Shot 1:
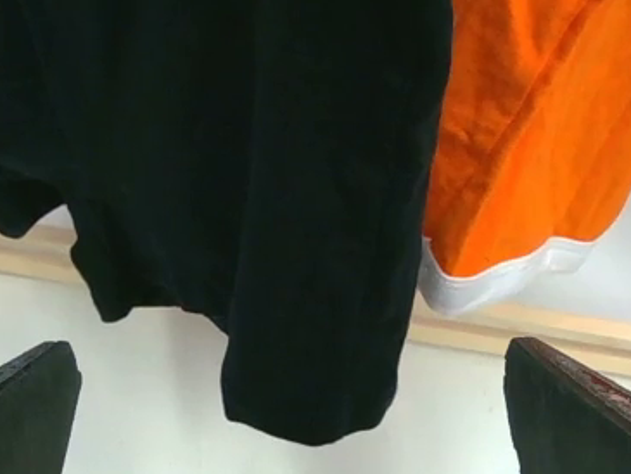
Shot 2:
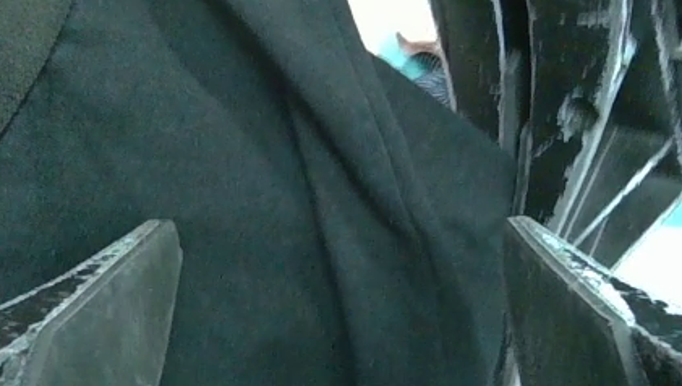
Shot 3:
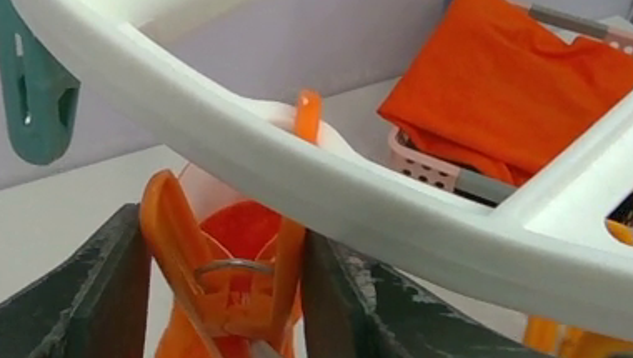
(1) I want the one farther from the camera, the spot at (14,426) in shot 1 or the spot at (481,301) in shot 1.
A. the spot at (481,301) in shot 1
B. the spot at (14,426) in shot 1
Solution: A
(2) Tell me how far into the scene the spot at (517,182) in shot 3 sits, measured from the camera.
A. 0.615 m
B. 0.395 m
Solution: A
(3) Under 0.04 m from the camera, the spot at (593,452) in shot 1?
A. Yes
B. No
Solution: B
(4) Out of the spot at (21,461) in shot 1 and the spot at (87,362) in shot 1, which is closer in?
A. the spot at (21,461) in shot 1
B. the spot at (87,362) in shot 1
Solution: A
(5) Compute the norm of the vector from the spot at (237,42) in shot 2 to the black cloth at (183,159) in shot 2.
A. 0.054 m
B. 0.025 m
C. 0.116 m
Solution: B
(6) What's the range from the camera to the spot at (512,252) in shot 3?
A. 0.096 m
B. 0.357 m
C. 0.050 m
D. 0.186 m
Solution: A
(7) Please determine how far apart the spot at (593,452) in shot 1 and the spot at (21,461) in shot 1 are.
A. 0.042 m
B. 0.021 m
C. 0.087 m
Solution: C
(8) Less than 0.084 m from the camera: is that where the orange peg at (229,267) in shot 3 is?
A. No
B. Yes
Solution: A
